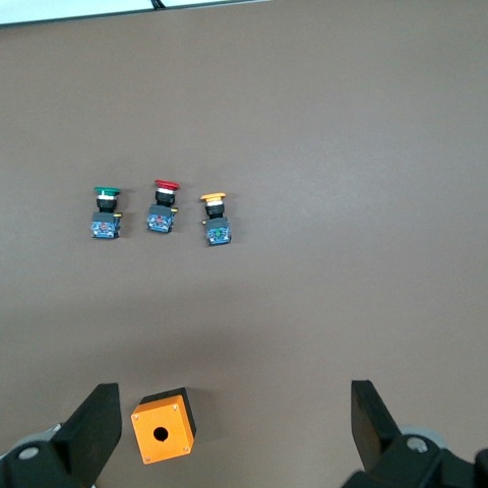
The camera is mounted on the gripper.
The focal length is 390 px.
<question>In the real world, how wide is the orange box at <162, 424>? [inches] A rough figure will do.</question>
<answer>3 inches.</answer>
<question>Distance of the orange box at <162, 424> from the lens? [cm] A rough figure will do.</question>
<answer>58 centimetres.</answer>
